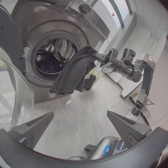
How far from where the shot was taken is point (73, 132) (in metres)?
0.395

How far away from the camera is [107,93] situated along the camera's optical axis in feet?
4.250

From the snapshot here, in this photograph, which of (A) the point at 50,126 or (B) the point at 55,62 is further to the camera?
(B) the point at 55,62

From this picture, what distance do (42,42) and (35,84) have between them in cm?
27.8

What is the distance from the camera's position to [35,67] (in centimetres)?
23.1

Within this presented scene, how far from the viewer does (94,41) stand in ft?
1.090

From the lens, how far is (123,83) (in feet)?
7.618

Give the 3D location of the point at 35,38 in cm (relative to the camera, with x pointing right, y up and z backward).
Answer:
(-20.0, 19.2, -14.4)

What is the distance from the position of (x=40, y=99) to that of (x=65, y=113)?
0.271 metres

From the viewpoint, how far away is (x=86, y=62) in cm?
21.9

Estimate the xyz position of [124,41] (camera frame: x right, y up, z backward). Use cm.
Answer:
(147.1, 150.4, -150.2)

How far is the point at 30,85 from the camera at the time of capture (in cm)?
28.3

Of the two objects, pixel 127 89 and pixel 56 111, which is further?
pixel 127 89

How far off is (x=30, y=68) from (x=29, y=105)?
1.180ft

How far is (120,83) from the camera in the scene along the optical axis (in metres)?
2.386

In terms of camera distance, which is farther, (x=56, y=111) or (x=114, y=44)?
(x=114, y=44)

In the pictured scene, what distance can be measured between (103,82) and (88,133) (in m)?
1.460
